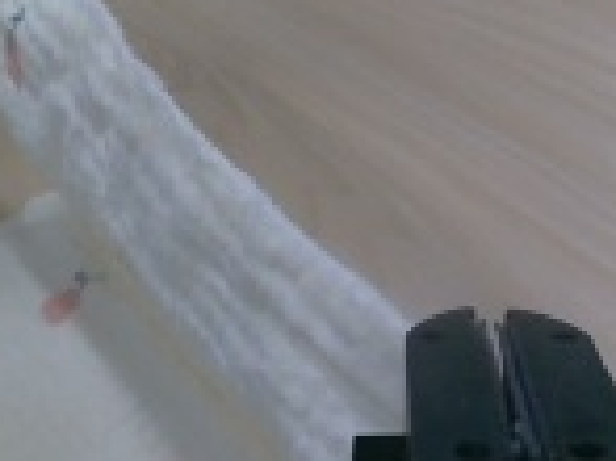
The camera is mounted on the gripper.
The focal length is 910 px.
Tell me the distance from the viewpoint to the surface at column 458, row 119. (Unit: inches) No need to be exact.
~14 in.

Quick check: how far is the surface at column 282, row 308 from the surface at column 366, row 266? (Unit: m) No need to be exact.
~0.14 m.

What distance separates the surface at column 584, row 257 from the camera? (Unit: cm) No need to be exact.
~28 cm.

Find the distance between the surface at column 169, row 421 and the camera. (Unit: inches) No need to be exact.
~11 in.

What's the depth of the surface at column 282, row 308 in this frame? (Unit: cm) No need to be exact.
~16 cm.

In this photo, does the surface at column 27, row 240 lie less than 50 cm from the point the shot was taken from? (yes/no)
Yes.

